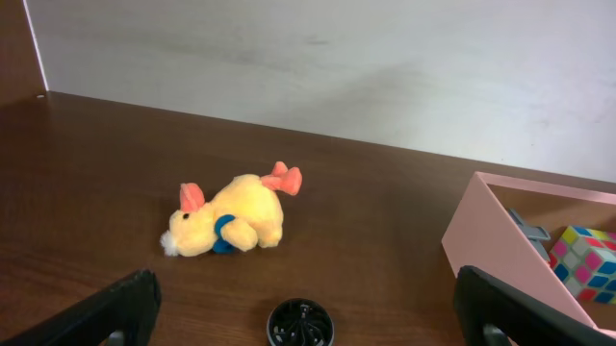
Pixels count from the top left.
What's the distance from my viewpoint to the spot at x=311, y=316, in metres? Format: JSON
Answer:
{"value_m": 0.240}
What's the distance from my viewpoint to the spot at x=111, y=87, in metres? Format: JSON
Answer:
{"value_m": 0.613}
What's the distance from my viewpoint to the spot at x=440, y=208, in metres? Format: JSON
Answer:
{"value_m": 0.456}
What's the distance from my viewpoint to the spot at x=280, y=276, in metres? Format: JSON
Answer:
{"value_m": 0.305}
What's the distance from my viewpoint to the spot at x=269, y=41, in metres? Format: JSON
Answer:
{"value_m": 0.553}
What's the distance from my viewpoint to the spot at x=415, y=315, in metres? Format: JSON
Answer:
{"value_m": 0.287}
